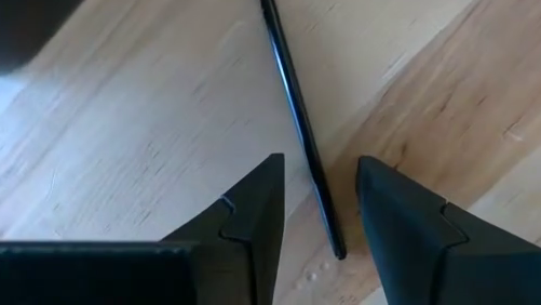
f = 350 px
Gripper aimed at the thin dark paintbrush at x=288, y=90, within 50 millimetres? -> yep
